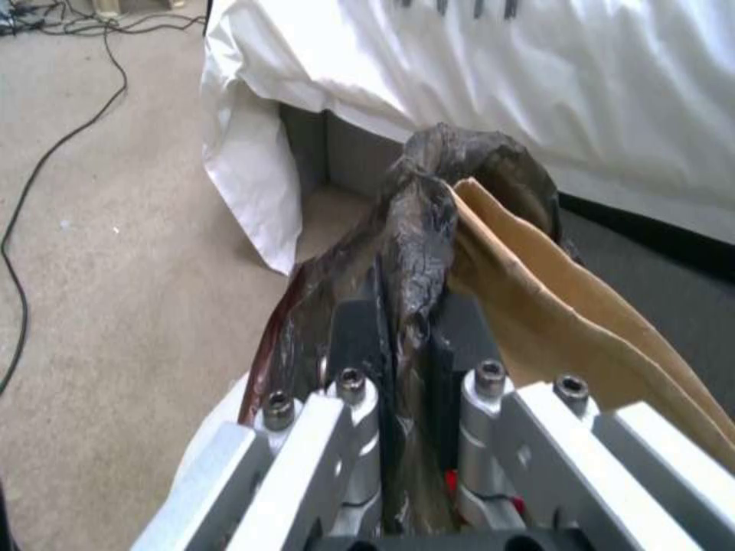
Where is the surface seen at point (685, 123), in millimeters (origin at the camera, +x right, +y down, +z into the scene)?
(396, -145, 461)

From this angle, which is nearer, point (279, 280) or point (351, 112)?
point (351, 112)

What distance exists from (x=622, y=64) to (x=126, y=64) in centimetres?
154.6

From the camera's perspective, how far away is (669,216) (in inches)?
20.29

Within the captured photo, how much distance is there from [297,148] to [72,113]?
0.832 meters

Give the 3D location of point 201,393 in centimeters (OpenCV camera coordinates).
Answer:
(-28.4, 14.8, 64.8)

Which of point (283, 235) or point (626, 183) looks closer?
point (626, 183)

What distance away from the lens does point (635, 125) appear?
487 mm

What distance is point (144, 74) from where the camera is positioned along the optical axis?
1323 millimetres

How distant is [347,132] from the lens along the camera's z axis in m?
0.848

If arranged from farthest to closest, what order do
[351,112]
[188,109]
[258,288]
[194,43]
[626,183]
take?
[194,43]
[188,109]
[258,288]
[351,112]
[626,183]

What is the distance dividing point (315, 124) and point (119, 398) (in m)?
0.551

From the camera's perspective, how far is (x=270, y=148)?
770 mm

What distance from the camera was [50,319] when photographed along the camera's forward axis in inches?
28.23

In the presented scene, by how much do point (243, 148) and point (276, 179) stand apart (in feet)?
0.266

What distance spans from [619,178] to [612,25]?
0.158 meters

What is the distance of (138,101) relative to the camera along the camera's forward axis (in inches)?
47.78

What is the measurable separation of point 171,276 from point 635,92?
83.9cm

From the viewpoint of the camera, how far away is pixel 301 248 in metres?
0.856

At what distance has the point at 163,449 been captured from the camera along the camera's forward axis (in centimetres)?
59.1

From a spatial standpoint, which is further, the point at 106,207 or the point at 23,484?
the point at 106,207

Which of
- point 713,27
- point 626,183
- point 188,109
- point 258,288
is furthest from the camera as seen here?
point 188,109

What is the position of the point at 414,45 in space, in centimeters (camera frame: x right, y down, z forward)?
(7.4, -26.6, 56.7)
